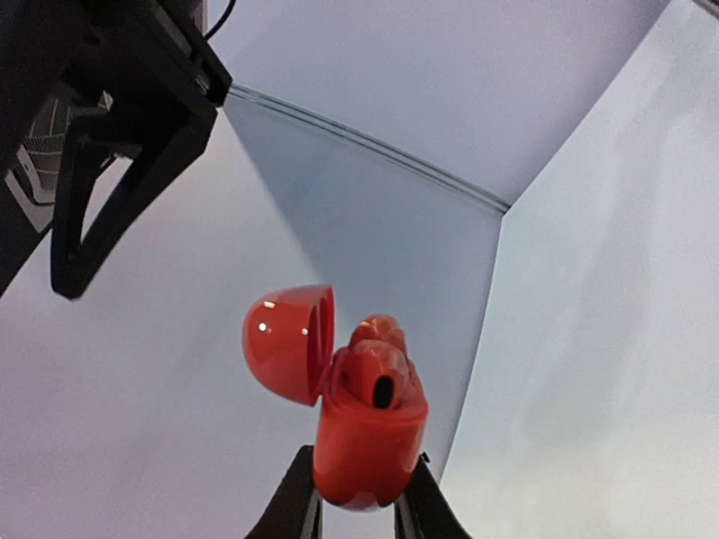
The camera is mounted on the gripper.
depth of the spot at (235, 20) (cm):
81.2
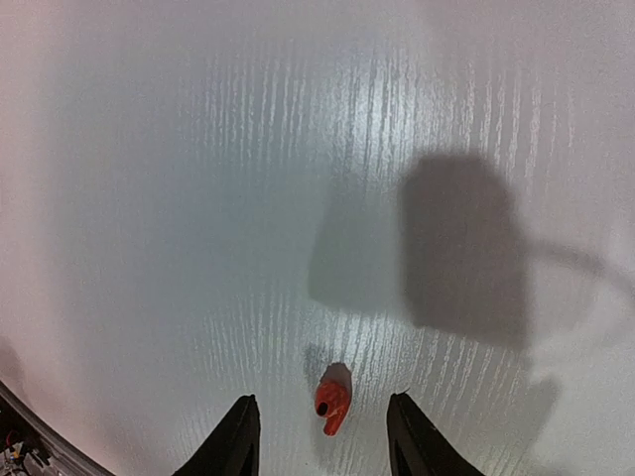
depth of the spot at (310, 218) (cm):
12.2
